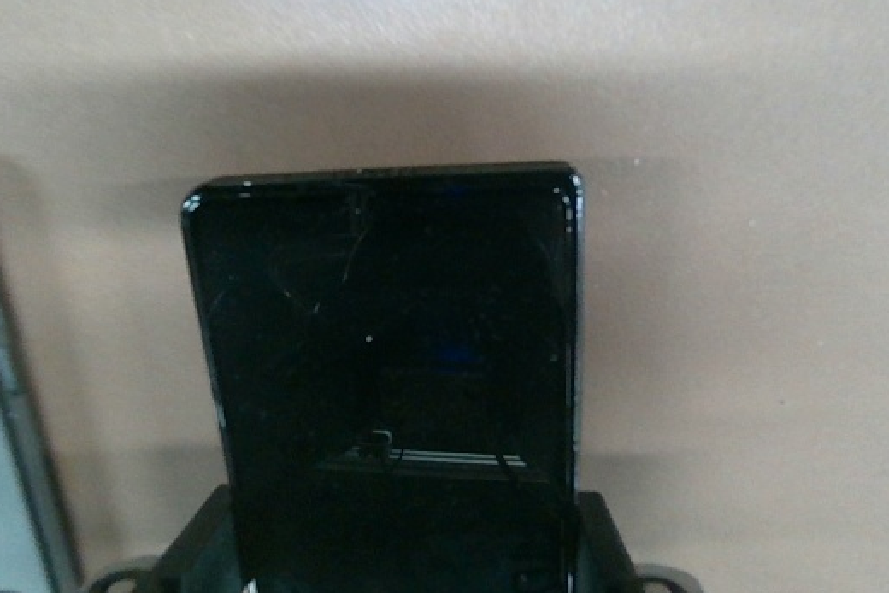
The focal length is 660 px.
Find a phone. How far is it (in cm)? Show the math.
Position in the image: (388, 313)
Edges: (221, 423), (576, 420)
Apparent size = √((576 − 221)² + (423 − 420)²) = 355 px
True size ≈ 6.9 cm
Distance from the camera = focal length × true size ÷ apparent size = 660 × 6.9 ÷ 355 = 12.8 cm
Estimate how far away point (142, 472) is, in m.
0.16
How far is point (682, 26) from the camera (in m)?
0.13
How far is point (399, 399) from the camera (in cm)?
12.4
